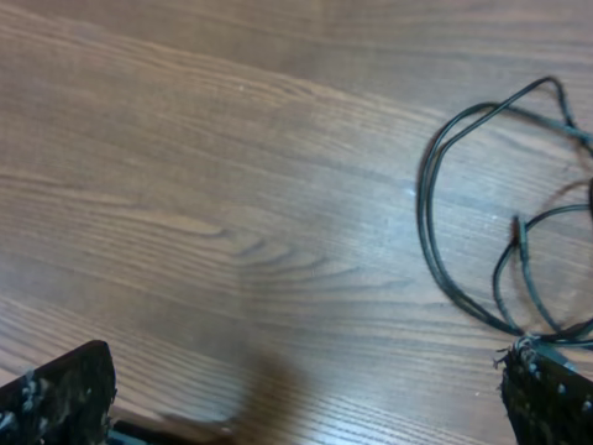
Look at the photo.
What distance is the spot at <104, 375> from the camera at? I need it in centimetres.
9.4cm
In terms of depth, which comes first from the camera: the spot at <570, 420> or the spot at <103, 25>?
the spot at <570, 420>
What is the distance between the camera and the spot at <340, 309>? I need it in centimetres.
37.6cm
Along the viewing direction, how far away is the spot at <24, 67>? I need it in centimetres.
43.0cm
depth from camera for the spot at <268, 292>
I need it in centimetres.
38.5cm
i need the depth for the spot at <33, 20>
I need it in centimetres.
43.3cm
